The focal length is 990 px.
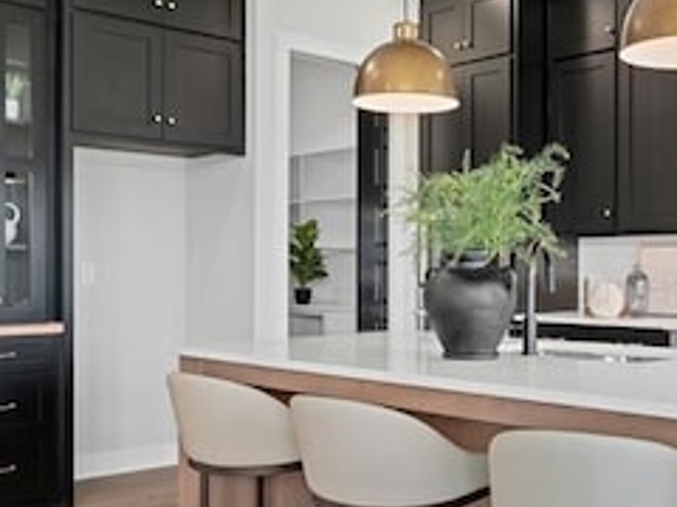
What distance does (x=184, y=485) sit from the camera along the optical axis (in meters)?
3.63

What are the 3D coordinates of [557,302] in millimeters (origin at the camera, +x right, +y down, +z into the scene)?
(1310, 294, 5810)

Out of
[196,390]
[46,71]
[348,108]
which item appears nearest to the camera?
[196,390]

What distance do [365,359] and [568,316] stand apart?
2480mm

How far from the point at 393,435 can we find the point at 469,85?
12.0 feet

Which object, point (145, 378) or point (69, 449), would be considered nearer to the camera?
point (69, 449)

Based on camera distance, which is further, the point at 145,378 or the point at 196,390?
the point at 145,378

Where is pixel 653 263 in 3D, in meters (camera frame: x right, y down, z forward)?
(1.74, 0.06, 5.32)

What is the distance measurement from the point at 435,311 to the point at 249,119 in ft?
9.01

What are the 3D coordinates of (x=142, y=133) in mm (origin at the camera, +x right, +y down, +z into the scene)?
(-951, -595, 5042)

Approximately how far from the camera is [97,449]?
5.53 meters

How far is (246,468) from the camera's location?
9.75 feet

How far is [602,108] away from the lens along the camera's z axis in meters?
5.28

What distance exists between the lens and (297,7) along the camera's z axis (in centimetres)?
564

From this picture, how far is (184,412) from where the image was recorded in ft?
10.2

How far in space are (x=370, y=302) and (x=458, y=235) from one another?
415 centimetres

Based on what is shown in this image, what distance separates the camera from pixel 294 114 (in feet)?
25.7

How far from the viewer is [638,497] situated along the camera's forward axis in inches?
75.8

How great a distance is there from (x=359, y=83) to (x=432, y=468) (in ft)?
5.41

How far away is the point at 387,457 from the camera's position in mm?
2445

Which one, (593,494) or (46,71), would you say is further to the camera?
(46,71)

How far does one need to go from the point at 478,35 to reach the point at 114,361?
2751 mm

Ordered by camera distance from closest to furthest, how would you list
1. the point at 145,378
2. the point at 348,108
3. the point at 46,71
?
the point at 46,71 → the point at 145,378 → the point at 348,108
